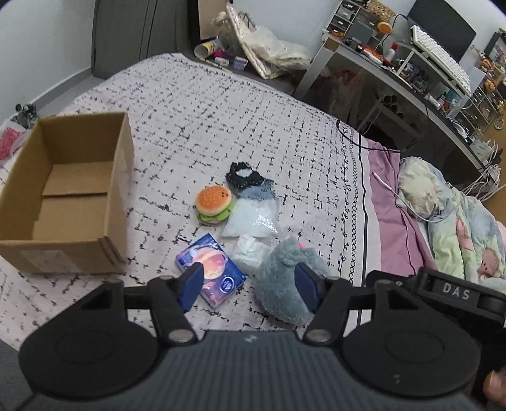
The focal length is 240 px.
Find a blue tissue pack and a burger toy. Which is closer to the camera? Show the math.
Blue tissue pack: pixel (224, 277), depth ≈ 25.8 cm
Burger toy: pixel (213, 203), depth ≈ 30.6 cm
Depths: 25.8 < 30.6
Answer: blue tissue pack
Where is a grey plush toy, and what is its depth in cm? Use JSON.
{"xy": [276, 293], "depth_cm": 23.7}
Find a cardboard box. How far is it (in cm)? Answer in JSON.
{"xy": [64, 194], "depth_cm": 26.8}
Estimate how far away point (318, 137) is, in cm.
53.9
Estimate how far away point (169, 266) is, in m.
0.27
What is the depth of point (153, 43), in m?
1.03
